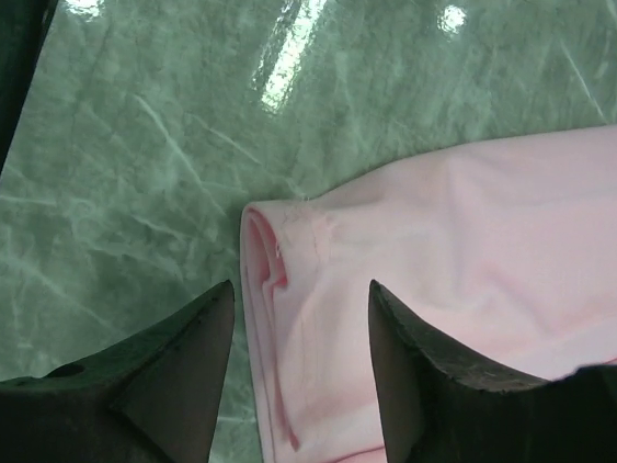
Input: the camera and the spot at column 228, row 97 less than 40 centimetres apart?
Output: Yes.
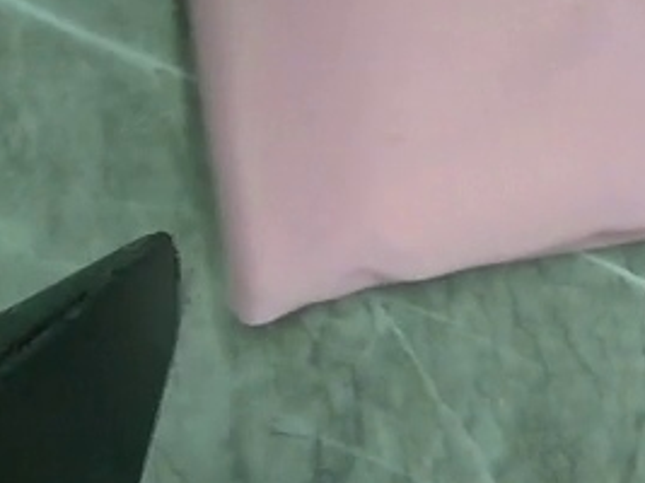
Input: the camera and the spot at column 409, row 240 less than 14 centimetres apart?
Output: No.
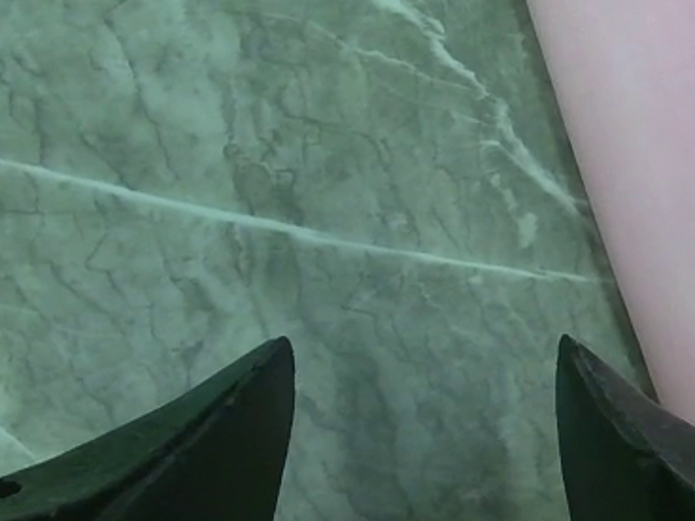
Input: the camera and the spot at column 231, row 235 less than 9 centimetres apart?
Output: No.
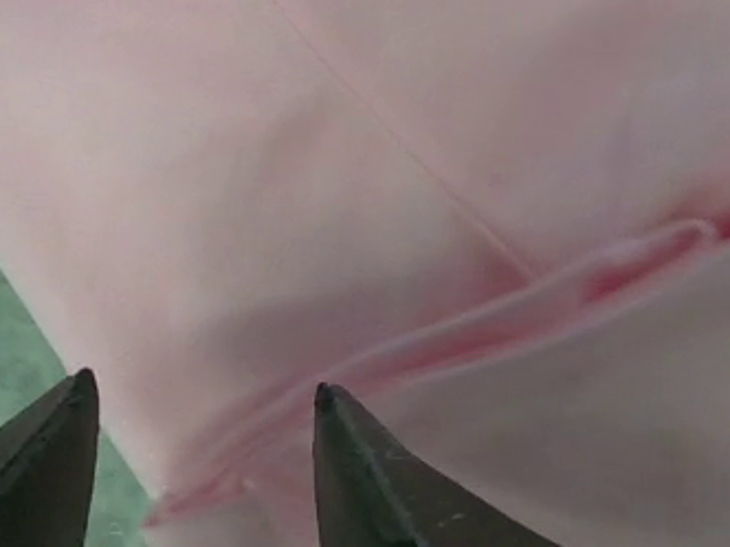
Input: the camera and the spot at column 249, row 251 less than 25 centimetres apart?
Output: Yes.
